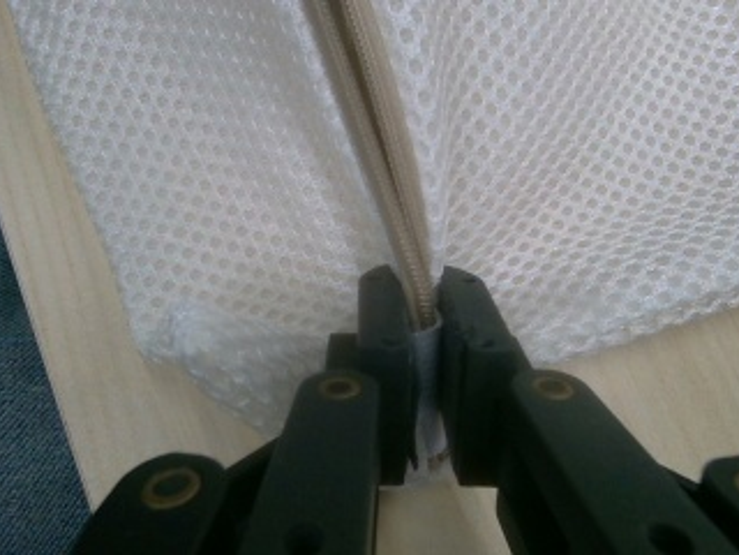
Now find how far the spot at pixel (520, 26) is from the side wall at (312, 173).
Not visible.

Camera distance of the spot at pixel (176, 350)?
About 9cm.

